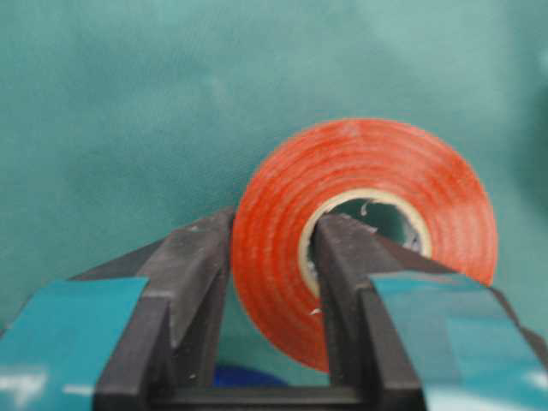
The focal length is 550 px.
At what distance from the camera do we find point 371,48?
7.38 inches

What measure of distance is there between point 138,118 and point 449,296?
133 millimetres

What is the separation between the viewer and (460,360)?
0.069 metres

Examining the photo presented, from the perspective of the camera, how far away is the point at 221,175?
190mm

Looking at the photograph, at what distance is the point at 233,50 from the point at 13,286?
0.369 ft

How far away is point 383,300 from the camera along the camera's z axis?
84 mm

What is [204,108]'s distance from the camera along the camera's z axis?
0.187 meters

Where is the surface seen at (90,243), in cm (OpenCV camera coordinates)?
(-6.2, 1.5, 19.1)

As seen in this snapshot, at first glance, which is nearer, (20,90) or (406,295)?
(406,295)

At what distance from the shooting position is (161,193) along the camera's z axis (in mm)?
190

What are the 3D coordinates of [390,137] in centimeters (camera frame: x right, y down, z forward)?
(3.0, -1.6, 13.5)

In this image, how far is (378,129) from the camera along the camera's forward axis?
0.442 ft

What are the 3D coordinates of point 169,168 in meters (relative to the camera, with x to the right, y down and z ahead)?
(-0.034, -0.011, 0.189)

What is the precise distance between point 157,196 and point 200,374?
8.2cm

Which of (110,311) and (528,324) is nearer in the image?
(110,311)

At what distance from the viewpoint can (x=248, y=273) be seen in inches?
5.44

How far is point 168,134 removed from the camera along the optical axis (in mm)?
188

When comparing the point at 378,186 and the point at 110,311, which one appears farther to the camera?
the point at 378,186

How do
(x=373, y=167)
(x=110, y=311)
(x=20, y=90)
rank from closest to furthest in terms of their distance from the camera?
1. (x=110, y=311)
2. (x=373, y=167)
3. (x=20, y=90)

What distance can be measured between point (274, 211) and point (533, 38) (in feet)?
0.394

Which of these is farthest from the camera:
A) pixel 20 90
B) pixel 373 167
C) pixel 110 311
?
pixel 20 90

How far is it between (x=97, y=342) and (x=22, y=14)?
146 millimetres

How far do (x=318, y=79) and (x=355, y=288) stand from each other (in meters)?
0.113
